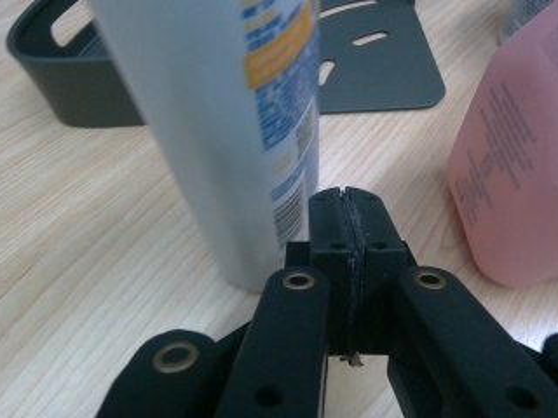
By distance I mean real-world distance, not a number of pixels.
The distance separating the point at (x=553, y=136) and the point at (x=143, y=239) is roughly 0.157 m.
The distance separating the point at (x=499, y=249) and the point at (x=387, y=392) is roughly 0.064 m.
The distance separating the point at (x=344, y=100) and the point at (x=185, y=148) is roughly 0.140 m.
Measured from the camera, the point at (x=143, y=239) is 0.172 m away.
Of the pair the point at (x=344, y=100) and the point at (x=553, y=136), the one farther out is the point at (x=344, y=100).
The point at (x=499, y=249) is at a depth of 0.130 m.
